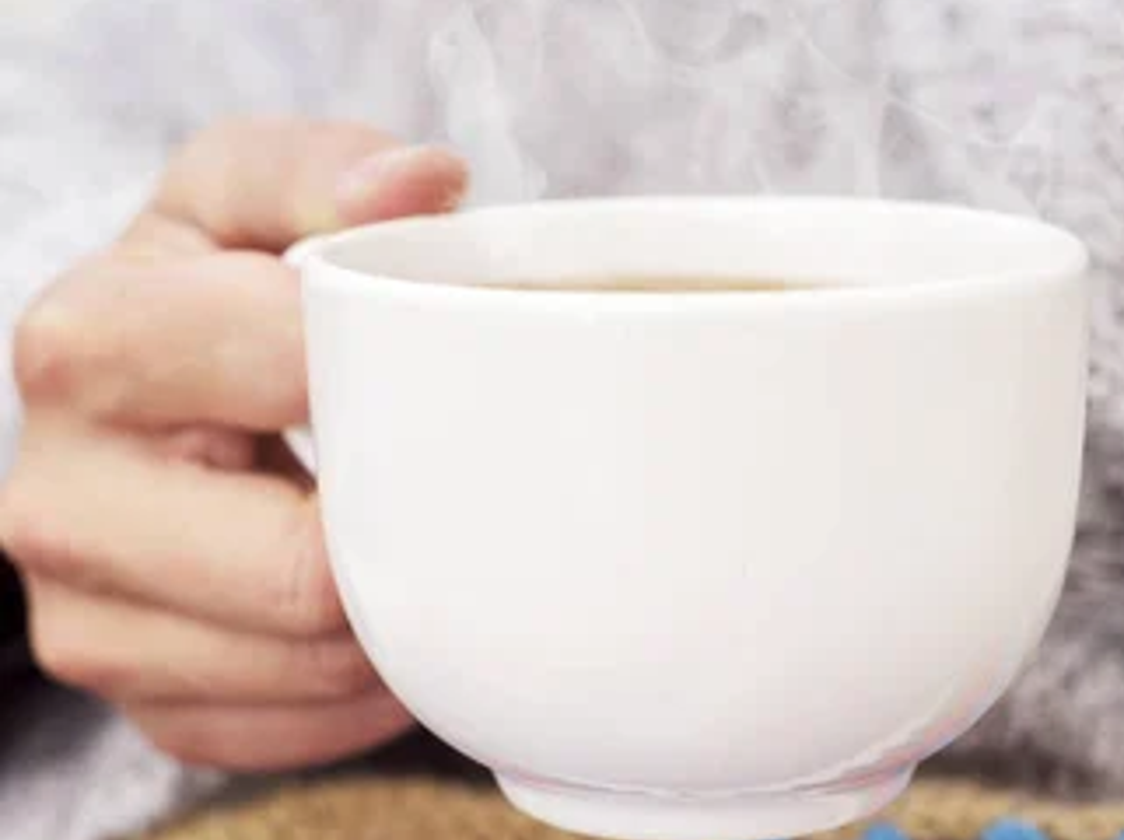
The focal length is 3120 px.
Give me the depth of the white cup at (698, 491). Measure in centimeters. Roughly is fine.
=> 41
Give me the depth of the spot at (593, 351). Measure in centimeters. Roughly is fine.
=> 40
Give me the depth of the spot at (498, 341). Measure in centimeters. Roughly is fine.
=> 41
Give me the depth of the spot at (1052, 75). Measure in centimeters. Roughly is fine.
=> 65
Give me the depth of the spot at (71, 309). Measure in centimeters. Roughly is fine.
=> 58
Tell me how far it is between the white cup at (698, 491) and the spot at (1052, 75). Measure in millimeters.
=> 271
